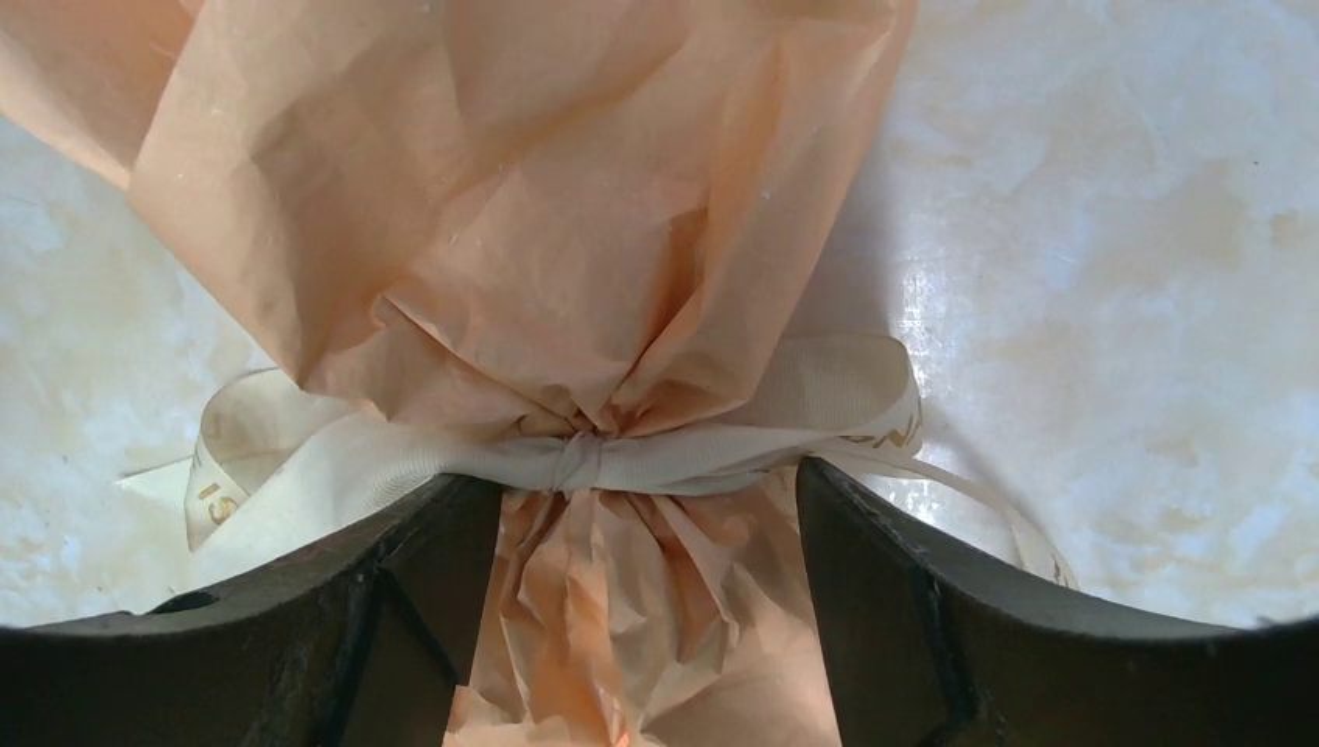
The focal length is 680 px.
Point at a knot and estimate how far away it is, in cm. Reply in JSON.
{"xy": [584, 447], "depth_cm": 13.5}
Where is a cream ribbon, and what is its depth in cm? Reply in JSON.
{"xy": [268, 436], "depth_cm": 18.8}
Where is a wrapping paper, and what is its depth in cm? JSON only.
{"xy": [496, 195], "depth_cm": 12.5}
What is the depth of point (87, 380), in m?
0.207
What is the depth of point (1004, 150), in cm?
14.7
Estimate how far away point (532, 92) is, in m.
0.120
